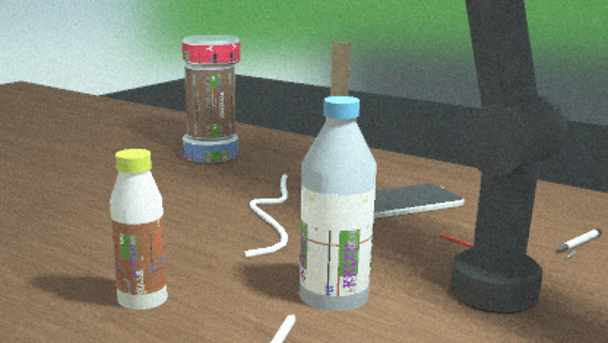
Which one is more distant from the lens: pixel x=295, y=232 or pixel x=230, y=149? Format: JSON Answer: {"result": "pixel x=230, y=149"}
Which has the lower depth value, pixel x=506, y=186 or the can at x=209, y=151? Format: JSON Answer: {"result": "pixel x=506, y=186"}
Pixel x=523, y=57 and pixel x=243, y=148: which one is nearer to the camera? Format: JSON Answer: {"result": "pixel x=523, y=57"}
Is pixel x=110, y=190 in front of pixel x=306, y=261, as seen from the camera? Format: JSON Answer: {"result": false}
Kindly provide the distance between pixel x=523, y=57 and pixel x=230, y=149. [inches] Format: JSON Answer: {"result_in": 21.7}
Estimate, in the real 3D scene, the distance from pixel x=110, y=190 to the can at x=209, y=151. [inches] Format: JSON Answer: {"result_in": 6.8}
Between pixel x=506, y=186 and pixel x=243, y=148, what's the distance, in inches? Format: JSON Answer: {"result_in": 23.6}
